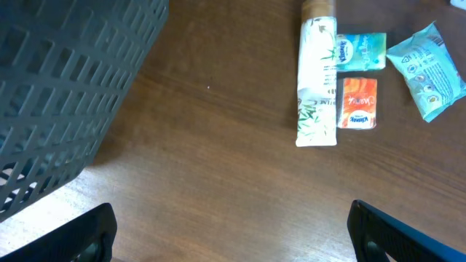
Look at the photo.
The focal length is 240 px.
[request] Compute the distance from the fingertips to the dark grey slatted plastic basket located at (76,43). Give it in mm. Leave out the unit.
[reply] 200
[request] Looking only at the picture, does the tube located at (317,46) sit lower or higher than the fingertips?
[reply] higher
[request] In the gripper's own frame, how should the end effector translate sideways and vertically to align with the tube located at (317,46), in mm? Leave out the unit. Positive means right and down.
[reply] (+116, -34)
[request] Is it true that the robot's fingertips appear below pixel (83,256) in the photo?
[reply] no
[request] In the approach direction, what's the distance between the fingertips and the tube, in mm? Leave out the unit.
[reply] 276
